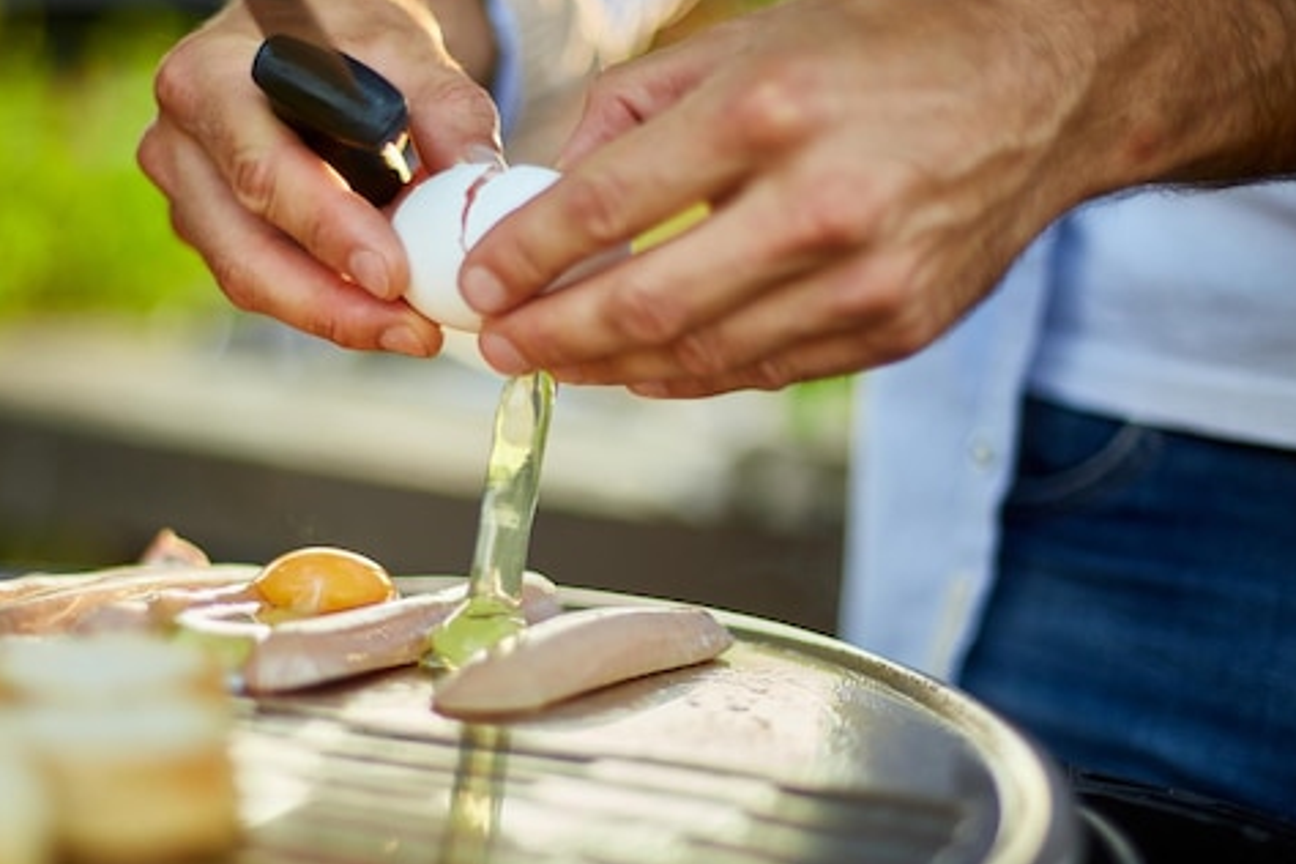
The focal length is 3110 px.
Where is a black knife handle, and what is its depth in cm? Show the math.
Location: (340, 113)
Opposite edges: (266, 39), (411, 179)
Apparent size = √((411 − 266)² + (179 − 39)²) = 202 px
Physical size ≈ 5.6 cm
Distance = focal length × physical size ÷ apparent size = 3110 × 5.6 ÷ 202 = 86.2 cm
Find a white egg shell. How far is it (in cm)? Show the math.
Location: (457, 231)
Opposite edges: (414, 304), (498, 165)
Apparent size = √((498 − 414)² + (304 − 165)²) = 162 px
Physical size ≈ 4.4 cm
Distance = focal length × physical size ÷ apparent size = 3110 × 4.4 ÷ 162 = 84.5 cm
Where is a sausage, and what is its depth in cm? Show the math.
Location: (367, 638)
Opposite edges: (244, 671), (553, 589)
Apparent size = √((553 − 244)² + (671 − 589)²) = 320 px
Physical size ≈ 8.4 cm
Distance = focal length × physical size ÷ apparent size = 3110 × 8.4 ÷ 320 = 81.6 cm
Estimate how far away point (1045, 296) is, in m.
1.08
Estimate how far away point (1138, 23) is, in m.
0.81
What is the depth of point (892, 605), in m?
1.14
